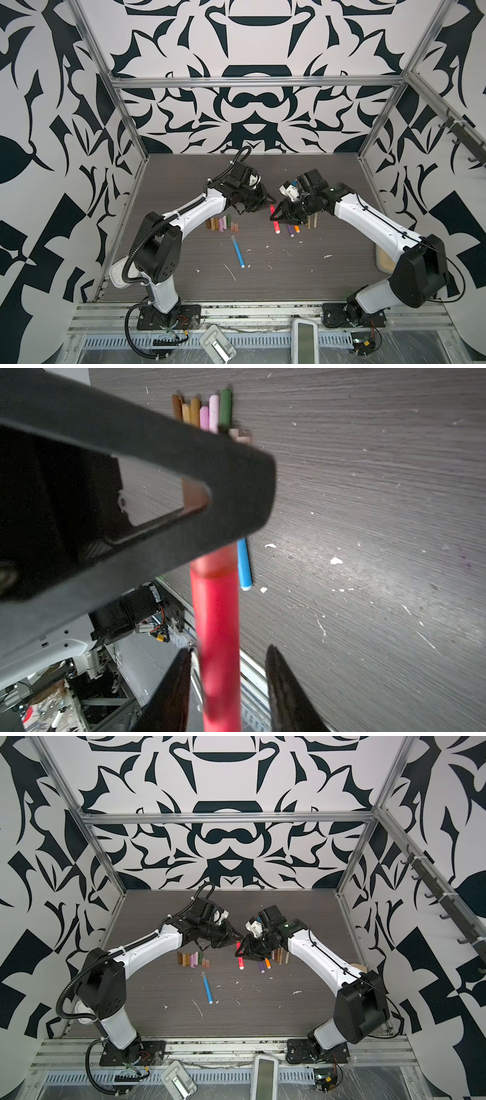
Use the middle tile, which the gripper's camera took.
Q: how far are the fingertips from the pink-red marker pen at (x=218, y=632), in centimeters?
roughly 2.7 centimeters

